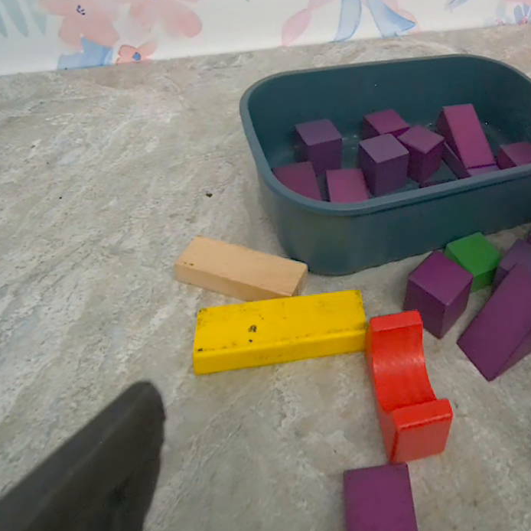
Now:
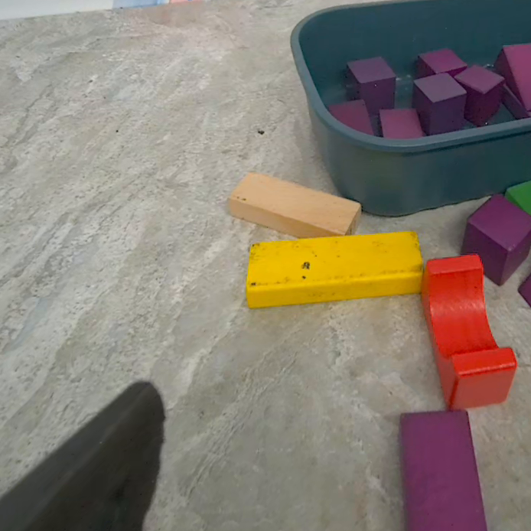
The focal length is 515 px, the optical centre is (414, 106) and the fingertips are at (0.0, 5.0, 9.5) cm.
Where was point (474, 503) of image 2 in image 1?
out of view
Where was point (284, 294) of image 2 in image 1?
[230, 359]
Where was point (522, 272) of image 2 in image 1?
[460, 324]
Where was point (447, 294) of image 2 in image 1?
[389, 350]
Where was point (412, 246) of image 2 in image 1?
[356, 304]
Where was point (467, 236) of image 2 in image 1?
[408, 292]
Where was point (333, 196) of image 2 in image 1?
[280, 257]
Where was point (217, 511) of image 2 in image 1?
out of view
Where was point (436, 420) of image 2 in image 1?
[378, 474]
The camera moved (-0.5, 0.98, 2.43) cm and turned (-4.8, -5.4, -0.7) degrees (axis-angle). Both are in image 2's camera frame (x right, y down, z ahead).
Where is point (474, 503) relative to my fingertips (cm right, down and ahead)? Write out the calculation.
Same point in image 1: out of view, so can't triangulate
Estimated depth ~ 18.9 cm
Right of the camera ~ 2.2 cm
Down from the camera ~ 13.7 cm
From the fingertips = (right, down, depth) - fingertips = (2.2, 13.7, 18.9) - (0.0, 5.0, 9.5) = (2.2, 8.7, 9.4) cm
Between the fingers? no
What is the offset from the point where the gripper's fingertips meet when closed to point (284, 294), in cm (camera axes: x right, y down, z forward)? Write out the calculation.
Same point in image 1: (230, 359)
Lens distortion: small
With the camera's turn undone = (230, 359) rotated by (4.8, 5.4, 0.7) degrees = (286, 299)
Parallax in y = 299 - 294 = 5 px, too small to triangulate
Estimated depth ~ 25.6 cm
Right of the camera ~ -6.4 cm
Down from the camera ~ 8.8 cm
From the fingertips = (right, down, depth) - fingertips = (-6.4, 8.8, 25.6) - (0.0, 5.0, 9.5) = (-6.4, 3.8, 16.1) cm
Between the fingers? no
